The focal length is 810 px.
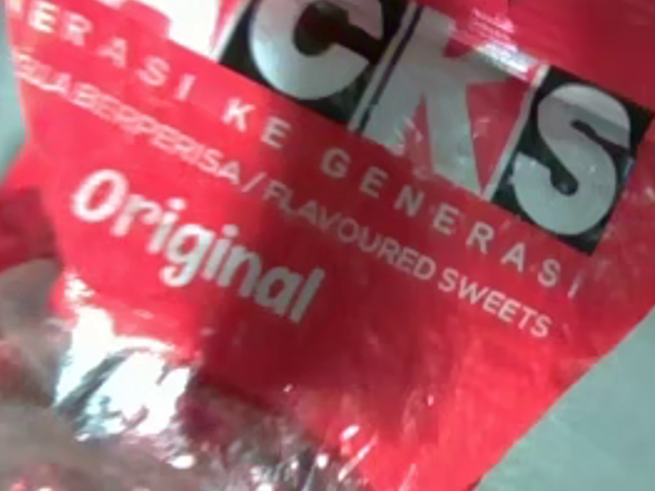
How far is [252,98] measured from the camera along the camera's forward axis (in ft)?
0.326

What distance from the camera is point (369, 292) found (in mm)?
105

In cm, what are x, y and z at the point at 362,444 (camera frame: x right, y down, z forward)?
(0.5, 2.7, 11.0)

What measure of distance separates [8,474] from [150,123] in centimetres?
6.3

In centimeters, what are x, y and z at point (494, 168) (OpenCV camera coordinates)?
(2.1, -1.0, 10.0)

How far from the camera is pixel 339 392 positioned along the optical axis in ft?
0.357

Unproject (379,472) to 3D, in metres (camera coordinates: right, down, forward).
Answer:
(0.007, 0.032, 0.112)

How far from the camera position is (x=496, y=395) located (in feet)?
0.350

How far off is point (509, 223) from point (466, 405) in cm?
2.5

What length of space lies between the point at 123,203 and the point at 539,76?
0.178ft

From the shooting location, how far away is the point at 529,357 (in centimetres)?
10.5

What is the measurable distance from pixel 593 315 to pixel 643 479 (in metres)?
0.049

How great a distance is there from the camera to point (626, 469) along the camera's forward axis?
5.33 inches

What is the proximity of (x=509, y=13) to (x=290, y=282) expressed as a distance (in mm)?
43

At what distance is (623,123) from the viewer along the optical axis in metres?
0.098

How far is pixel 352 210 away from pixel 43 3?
44 mm

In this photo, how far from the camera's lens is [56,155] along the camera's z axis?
10.4 centimetres

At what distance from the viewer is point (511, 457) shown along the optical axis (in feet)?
0.462
